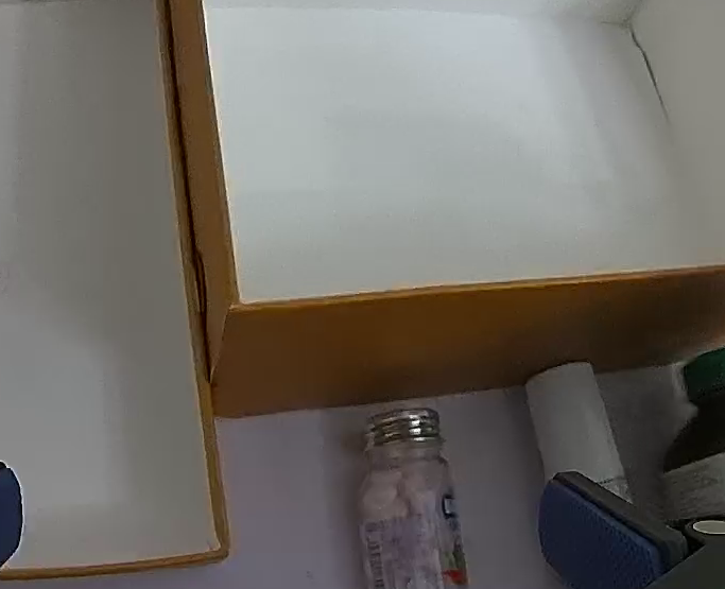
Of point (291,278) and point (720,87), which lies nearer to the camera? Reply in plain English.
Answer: point (291,278)
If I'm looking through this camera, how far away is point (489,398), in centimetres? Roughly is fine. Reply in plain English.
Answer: I'd say 35 cm.
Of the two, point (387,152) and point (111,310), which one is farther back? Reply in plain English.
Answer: Point (387,152) is deeper.
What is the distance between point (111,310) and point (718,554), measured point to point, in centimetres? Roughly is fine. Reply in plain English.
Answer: My estimate is 28 cm.
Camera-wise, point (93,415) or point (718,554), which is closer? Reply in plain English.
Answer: The nearer one is point (718,554).
